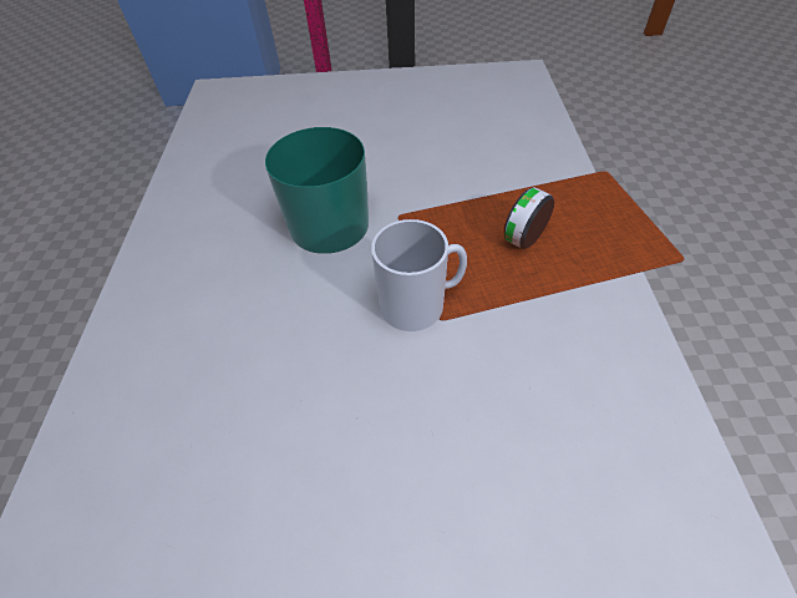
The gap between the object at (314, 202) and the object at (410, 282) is 9.6 cm.
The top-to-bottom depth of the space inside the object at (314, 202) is 12.9 cm.
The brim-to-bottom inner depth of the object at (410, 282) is 11.1 cm.
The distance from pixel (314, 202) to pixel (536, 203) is 30.1 cm.
